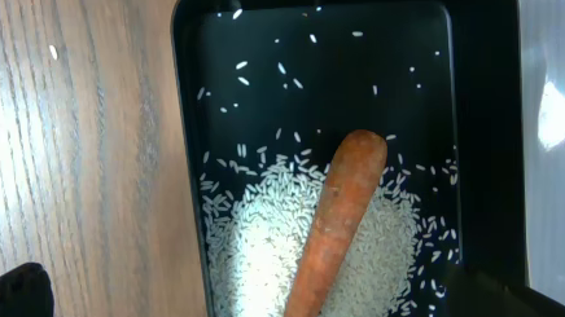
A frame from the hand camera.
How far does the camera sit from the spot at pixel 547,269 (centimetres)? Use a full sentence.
Relative to the camera, the spot at pixel 547,269 sits at a depth of 30.6 centimetres.

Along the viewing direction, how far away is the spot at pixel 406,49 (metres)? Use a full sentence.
Measured from the camera, the spot at pixel 406,49 is 0.258 metres away.

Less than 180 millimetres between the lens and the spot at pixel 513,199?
no

